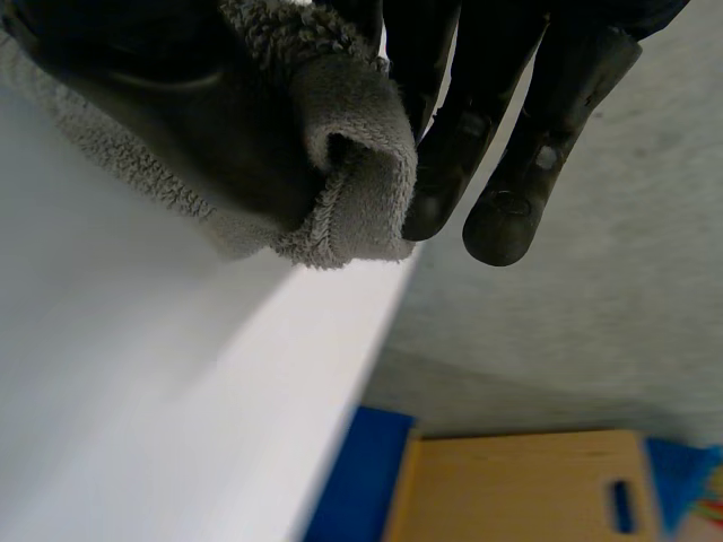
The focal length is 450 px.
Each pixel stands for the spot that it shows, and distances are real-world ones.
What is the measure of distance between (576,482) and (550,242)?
477 millimetres

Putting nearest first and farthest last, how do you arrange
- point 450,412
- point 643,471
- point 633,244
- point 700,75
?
point 700,75 → point 633,244 → point 643,471 → point 450,412

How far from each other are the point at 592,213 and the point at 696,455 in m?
0.58

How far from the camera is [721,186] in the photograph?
0.56 m

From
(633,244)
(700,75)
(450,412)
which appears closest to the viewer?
(700,75)

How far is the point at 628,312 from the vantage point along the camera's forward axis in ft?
2.31

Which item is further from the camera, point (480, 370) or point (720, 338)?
point (480, 370)

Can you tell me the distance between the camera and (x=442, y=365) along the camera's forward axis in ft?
2.94

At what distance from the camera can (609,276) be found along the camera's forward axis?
2.222 ft

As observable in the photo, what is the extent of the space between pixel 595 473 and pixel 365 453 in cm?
45.3

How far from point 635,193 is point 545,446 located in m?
0.55

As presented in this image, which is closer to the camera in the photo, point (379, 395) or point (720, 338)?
point (720, 338)

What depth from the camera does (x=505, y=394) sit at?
2.919ft

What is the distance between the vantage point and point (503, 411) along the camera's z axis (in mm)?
919

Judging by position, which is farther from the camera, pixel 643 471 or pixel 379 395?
pixel 379 395

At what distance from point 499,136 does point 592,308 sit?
0.33m

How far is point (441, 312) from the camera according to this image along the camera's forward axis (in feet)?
2.69

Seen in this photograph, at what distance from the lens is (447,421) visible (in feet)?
3.25

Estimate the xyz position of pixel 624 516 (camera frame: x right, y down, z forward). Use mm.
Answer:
(456, 427, 754)

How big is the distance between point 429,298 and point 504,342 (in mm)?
161

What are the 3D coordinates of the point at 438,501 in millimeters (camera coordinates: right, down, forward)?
(164, 473, 891)

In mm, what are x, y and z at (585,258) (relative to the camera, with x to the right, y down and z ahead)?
(346, -14, 672)

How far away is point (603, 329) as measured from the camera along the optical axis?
28.90 inches
